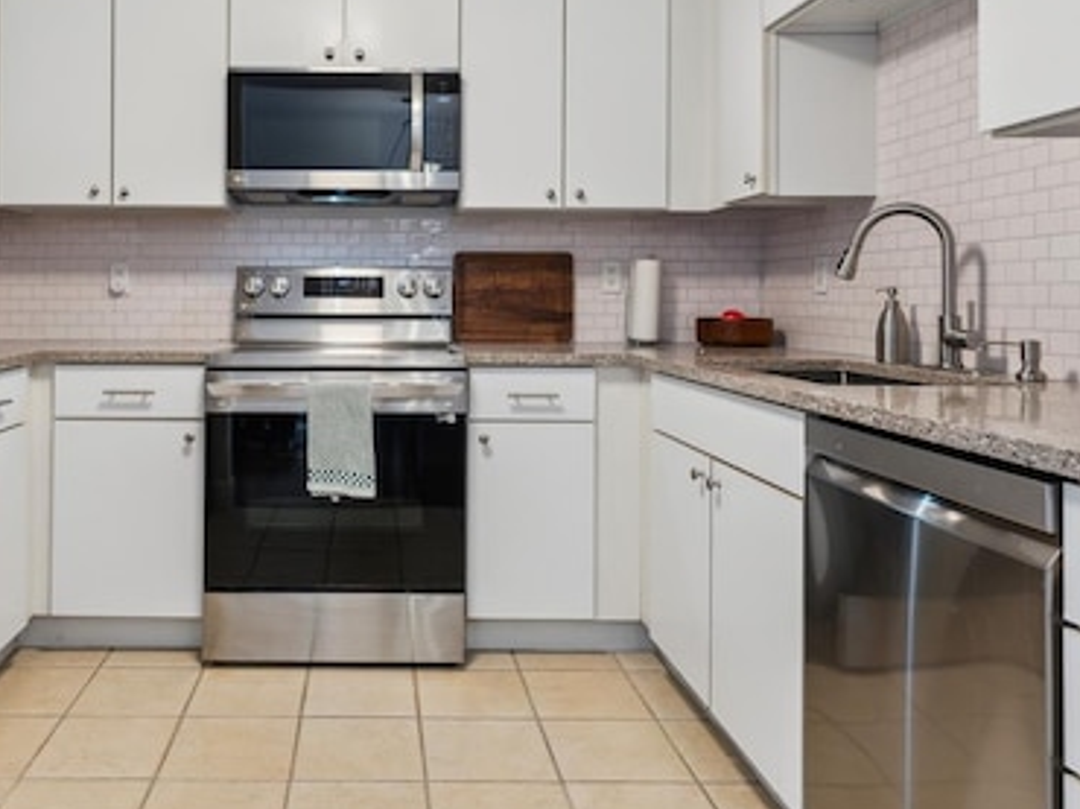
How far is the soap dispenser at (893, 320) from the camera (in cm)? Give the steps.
Edges: (894, 287), (892, 364)
Real size ≈ 19.1 cm
Apparent size = √((894 − 892)² + (364 − 287)²) = 77 px
Focal length ≈ 930 px
Depth = focal length × real size / apparent size = 930 × 19.1 / 77 = 230.7 cm
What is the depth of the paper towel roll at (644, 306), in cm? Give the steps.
Edges: (645, 258), (643, 345)
Real size ≈ 29.2 cm
Apparent size = √((645 − 643)² + (345 − 258)²) = 87 px
Depth = focal length × real size / apparent size = 930 × 29.2 / 87 = 312.1 cm
